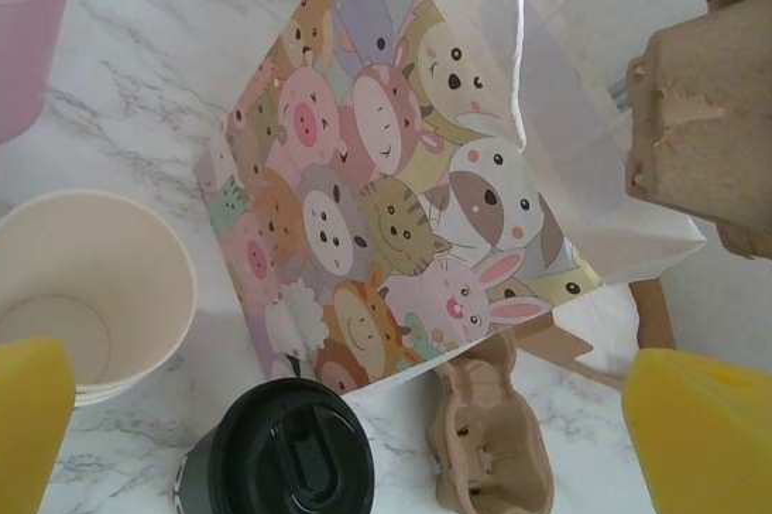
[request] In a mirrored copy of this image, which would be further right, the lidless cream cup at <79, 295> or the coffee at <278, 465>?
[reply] The lidless cream cup.
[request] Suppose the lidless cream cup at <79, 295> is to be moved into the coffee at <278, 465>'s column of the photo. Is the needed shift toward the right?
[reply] Yes.
